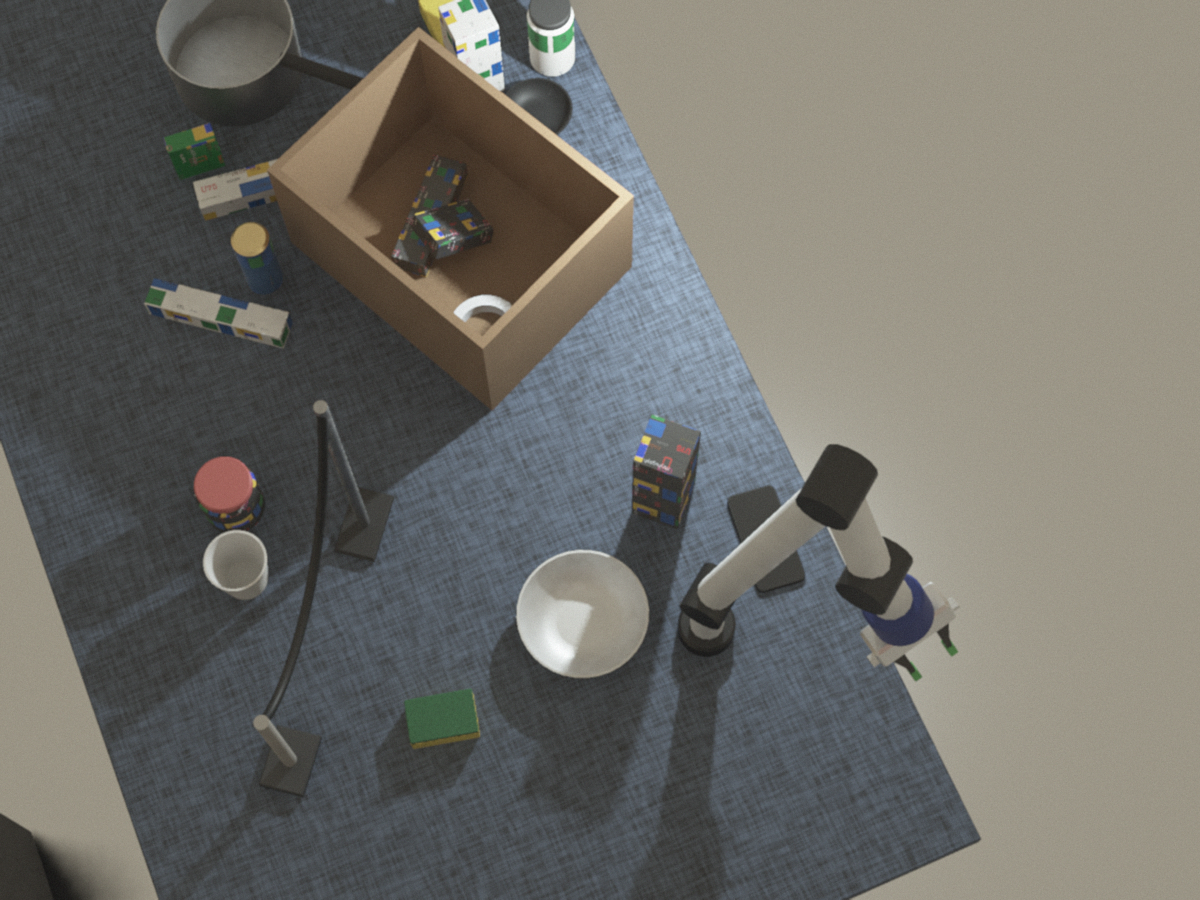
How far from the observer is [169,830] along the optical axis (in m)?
2.583

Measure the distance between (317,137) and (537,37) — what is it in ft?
1.272

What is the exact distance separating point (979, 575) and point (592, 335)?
1177 millimetres

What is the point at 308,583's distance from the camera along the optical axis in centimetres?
247.6

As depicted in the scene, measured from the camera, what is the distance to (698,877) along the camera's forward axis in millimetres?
2557

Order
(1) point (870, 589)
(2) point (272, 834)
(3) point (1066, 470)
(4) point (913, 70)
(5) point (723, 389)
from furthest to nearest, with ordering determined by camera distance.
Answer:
(4) point (913, 70) → (3) point (1066, 470) → (5) point (723, 389) → (2) point (272, 834) → (1) point (870, 589)

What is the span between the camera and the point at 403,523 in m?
2.729

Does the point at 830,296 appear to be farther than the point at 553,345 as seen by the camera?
Yes

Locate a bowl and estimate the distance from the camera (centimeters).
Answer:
(582,613), 267.8 centimeters

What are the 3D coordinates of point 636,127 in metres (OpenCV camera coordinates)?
(0.074, -0.656, 4.006)

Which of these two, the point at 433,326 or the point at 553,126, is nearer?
the point at 433,326

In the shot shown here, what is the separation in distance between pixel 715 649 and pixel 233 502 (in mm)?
674

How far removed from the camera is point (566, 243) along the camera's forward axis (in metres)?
2.875

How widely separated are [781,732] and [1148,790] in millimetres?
1192

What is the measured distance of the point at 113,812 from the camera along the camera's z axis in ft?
11.564

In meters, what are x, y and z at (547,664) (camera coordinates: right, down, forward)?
(-0.070, 0.285, 2.615)

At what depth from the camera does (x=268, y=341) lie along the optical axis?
110.71 inches

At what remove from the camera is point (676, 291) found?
285.0 centimetres
